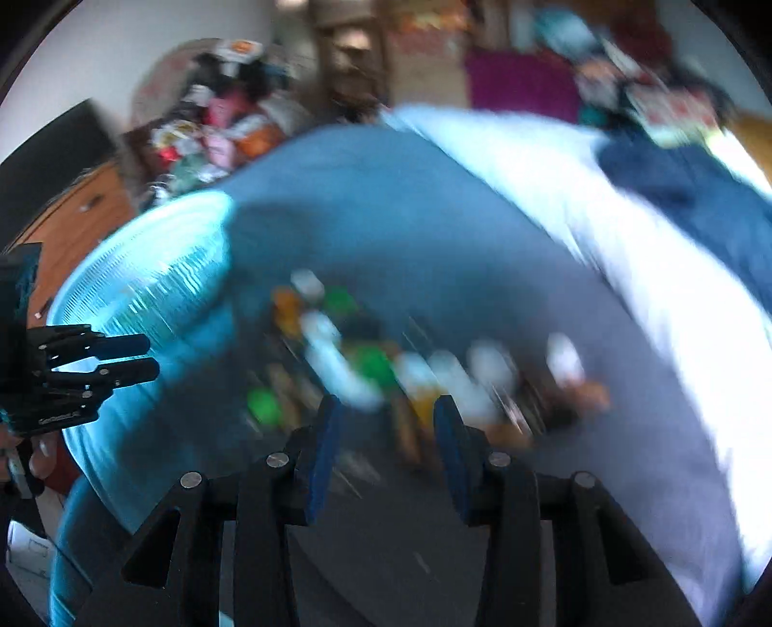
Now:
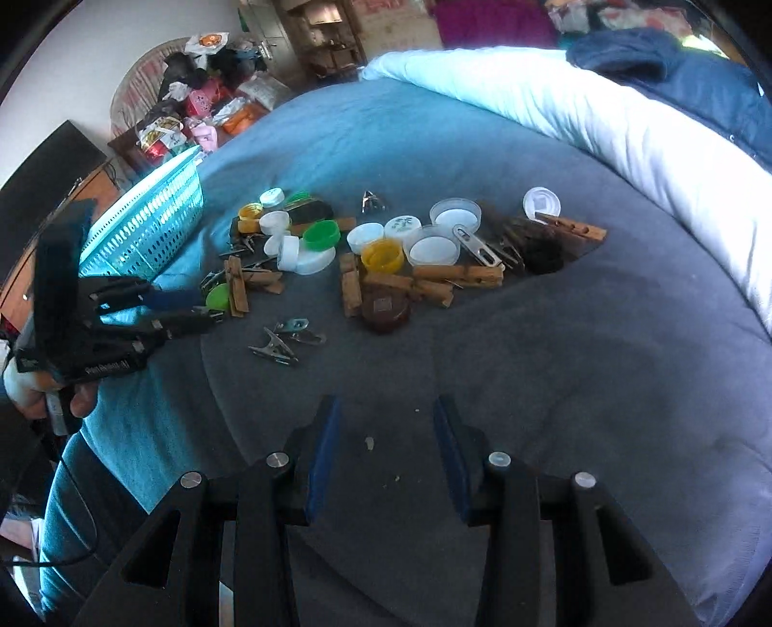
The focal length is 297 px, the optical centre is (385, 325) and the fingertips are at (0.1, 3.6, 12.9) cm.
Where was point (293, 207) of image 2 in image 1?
[339, 315]
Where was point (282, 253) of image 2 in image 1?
[330, 375]
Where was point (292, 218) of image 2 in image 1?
[340, 332]
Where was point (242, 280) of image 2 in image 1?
[291, 398]
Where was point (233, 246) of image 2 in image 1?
[273, 342]
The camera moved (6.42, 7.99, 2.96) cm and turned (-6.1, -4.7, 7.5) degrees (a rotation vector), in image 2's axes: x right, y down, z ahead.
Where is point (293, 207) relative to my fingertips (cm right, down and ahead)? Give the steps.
Same point in image 1: (339, 315)
Lens distortion: too large to triangulate
Depth ≈ 27.6 cm
Right of the camera ≈ -9.4 cm
Down from the camera ≈ -12.2 cm
From the fingertips = (right, down, depth) - fingertips = (-9.4, -12.2, 27.6) - (0.1, 3.6, 12.9) = (-9.5, -15.8, 14.7) cm
Would closing now pinch that exact spot? no
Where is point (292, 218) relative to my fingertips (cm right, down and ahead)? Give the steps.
Same point in image 1: (340, 332)
Lens distortion: too large to triangulate
Depth ≈ 26.4 cm
Right of the camera ≈ -9.0 cm
Down from the camera ≈ -10.4 cm
From the fingertips = (right, down, depth) - fingertips = (-9.0, -10.4, 26.4) - (0.1, 3.6, 12.9) = (-9.1, -14.0, 13.5) cm
Would closing now pinch that exact spot? no
